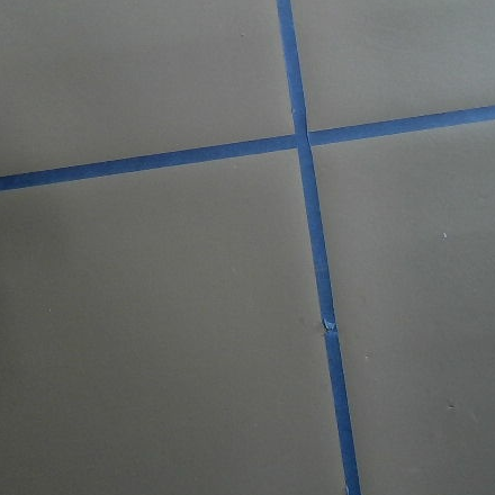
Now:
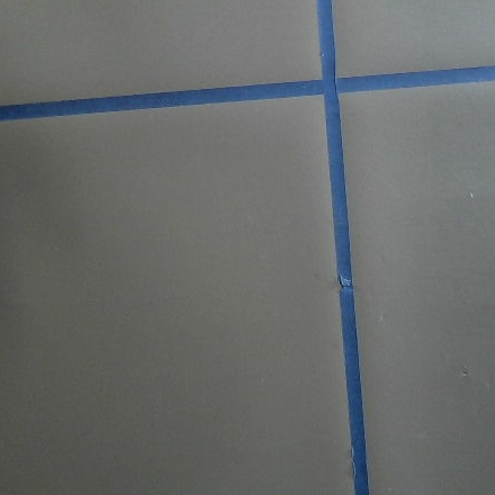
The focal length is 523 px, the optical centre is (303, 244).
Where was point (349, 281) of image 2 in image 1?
[333, 325]
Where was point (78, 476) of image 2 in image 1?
out of view
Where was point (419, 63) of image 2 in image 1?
[385, 113]
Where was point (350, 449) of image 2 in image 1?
[344, 487]
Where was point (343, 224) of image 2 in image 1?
[324, 270]
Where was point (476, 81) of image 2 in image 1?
[441, 126]
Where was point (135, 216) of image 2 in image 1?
[124, 275]
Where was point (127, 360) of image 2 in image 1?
[124, 414]
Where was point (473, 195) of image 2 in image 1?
[446, 234]
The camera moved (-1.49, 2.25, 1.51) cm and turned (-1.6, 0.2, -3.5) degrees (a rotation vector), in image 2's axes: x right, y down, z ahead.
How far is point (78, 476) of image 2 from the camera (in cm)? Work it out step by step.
In image 1: out of view, so can't triangulate
Estimated depth ≈ 36.4 cm
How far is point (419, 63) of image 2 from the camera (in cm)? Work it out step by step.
In image 1: (385, 113)
Lens distortion: small
Corrected for the turn = (385, 113) rotated by (1.6, -0.2, 3.5) degrees = (392, 103)
Disparity in y = 103 − 63 = 40 px
Pixels from centre = 103 − 244 = -141 px
Depth = (focal length × move down − pixels from centre × move ahead) / disparity = (523 × 2.25 − (-141) × 1.51) / 40 = (1176.75 − (-212.91)) / 40 = 1389.66 / 40 = 34.7 cm
